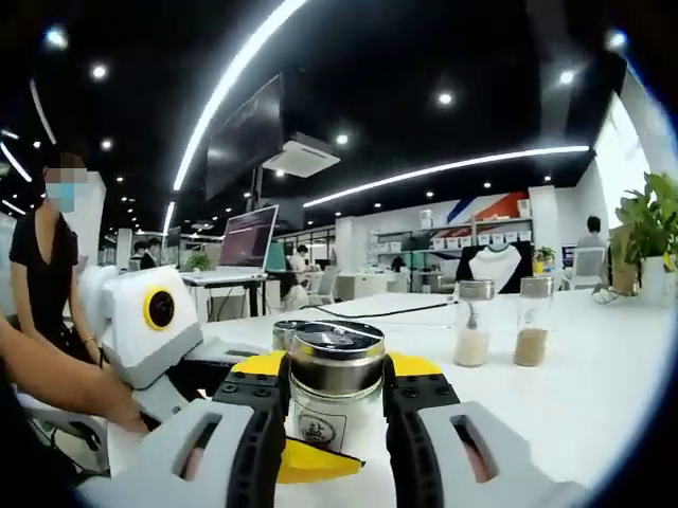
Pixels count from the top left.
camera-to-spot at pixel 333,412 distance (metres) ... 0.08
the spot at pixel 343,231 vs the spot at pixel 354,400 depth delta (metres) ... 5.57
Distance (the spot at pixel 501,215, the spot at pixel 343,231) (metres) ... 3.88
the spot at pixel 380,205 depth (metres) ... 5.51
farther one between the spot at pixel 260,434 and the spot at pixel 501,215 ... spot at pixel 501,215
